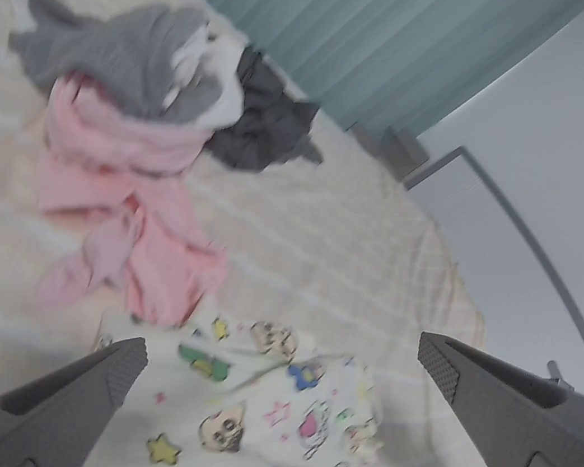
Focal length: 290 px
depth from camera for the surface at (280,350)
28.4 cm.
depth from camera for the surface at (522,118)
128.7 cm.
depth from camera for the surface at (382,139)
180.1 cm.
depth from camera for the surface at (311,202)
59.9 cm.
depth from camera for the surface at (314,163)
73.5 cm.
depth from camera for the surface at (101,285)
20.0 cm.
